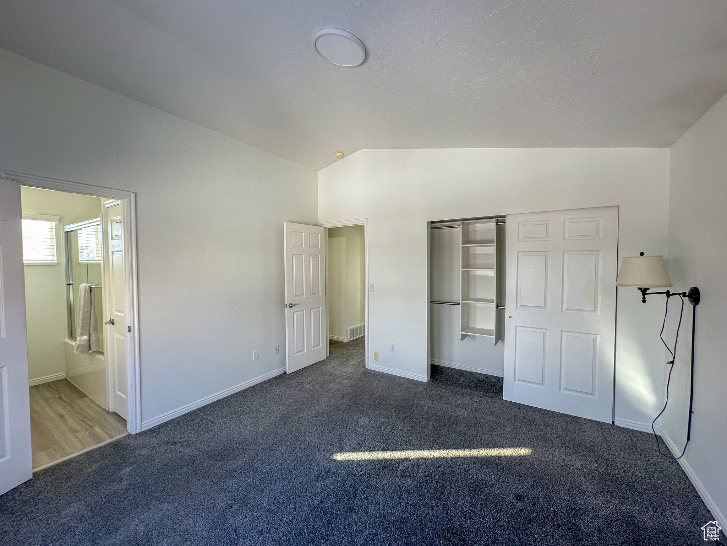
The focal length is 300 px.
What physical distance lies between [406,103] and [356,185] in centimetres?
180

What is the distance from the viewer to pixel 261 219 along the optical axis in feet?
12.2

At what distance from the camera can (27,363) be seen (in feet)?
6.79

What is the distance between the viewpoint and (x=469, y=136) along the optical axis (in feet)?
9.64

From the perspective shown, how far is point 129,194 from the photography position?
2.56 meters

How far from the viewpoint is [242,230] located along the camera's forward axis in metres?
3.50

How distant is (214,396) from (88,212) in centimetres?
271

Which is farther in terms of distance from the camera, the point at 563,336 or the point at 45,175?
the point at 563,336

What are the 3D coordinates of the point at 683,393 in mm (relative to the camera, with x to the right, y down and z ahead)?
(2364, 890, 2229)

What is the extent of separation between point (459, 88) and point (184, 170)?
2.58 meters

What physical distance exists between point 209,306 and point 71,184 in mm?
1479

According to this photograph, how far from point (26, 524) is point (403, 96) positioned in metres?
3.63

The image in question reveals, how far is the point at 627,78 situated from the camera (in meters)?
1.62

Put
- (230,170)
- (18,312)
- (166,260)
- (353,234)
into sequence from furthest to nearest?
(353,234) > (230,170) > (166,260) > (18,312)

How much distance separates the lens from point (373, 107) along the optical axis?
2.61 m

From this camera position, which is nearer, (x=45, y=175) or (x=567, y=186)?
(x=45, y=175)

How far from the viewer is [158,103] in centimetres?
264

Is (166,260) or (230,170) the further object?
(230,170)

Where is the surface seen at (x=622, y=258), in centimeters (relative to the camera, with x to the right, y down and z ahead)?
(220, -12, 255)

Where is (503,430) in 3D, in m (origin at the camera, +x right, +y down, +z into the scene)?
(1.24, 1.40, 2.68)

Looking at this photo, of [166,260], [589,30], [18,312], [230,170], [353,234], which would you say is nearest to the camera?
[589,30]

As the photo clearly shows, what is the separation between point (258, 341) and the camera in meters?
3.71
